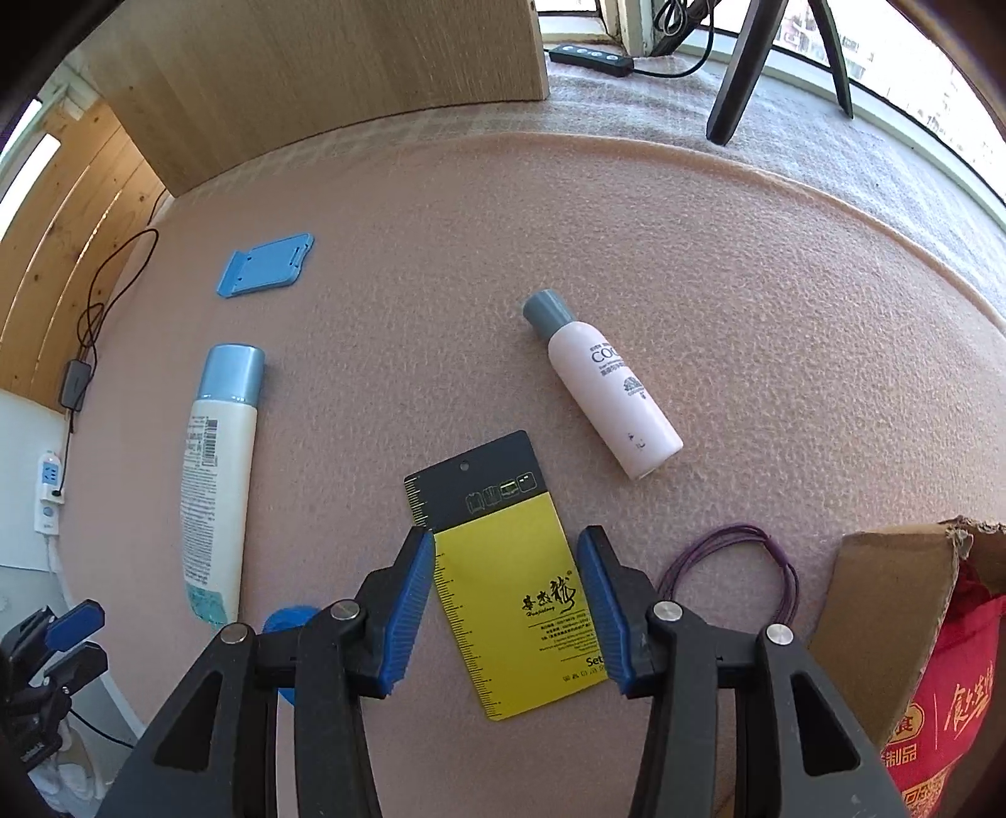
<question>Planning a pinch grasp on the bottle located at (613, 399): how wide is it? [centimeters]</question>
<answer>2.0 centimeters</answer>
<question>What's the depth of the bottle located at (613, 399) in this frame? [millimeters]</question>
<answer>114 millimeters</answer>
